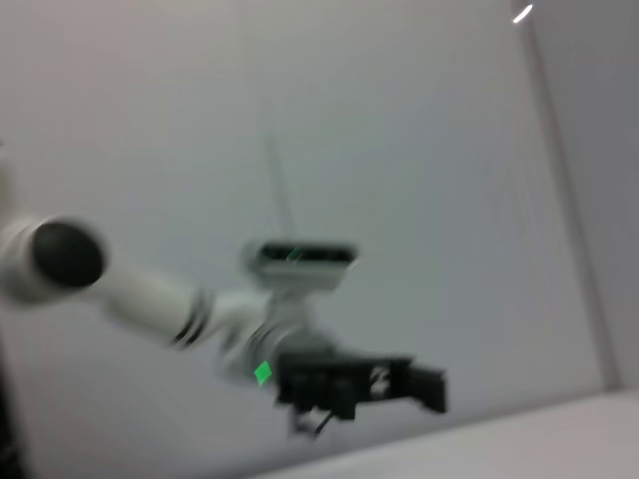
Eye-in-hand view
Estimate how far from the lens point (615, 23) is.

Roughly 76.0 cm

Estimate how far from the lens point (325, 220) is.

Roughly 84.3 cm

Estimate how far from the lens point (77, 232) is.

Roughly 48.5 cm

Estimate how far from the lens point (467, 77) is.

Roughly 88.3 cm

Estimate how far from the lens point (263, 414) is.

Roughly 82.3 cm

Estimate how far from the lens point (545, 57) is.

Roughly 89.4 cm

